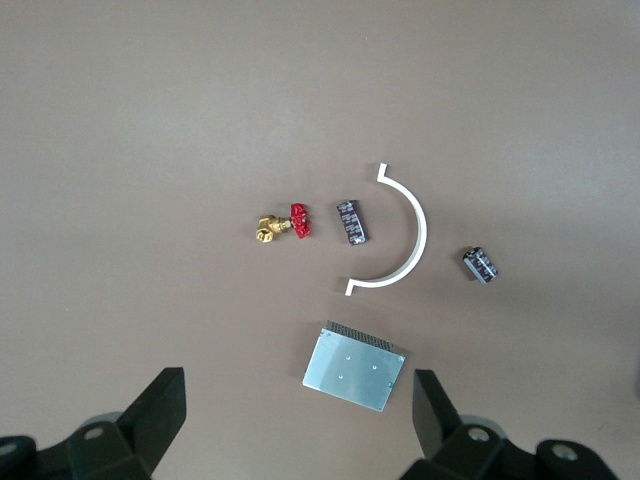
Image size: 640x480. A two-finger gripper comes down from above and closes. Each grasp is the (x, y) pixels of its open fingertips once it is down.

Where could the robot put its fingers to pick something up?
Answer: [[408, 241], [428, 246]]

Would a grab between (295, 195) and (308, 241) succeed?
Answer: Yes

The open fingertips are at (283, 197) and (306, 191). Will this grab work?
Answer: No

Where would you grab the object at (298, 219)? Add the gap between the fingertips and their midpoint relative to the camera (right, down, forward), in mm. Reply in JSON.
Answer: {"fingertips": [[288, 222], [313, 215]], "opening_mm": 39, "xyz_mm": [-32, -37, 567]}

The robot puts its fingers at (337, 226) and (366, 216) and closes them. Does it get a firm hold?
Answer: Yes

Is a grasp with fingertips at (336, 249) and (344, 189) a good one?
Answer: No

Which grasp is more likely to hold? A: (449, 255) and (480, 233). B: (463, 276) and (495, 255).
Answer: B

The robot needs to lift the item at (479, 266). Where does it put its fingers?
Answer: [[464, 274], [492, 254]]

